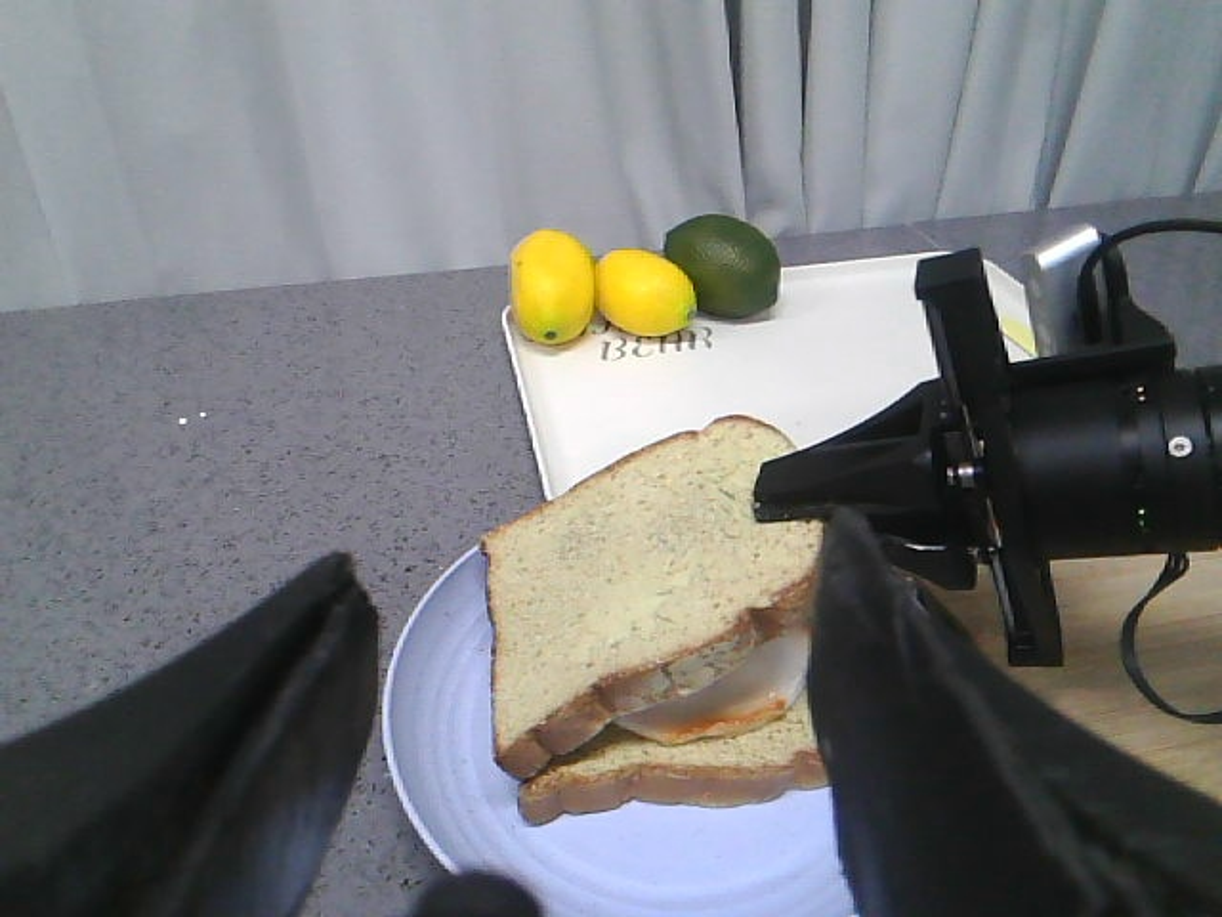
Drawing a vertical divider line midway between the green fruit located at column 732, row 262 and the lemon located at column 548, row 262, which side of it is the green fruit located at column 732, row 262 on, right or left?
right

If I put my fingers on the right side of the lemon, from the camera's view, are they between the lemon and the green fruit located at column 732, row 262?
yes

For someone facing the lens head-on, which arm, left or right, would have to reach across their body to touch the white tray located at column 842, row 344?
right

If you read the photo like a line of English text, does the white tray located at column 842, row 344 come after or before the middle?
after

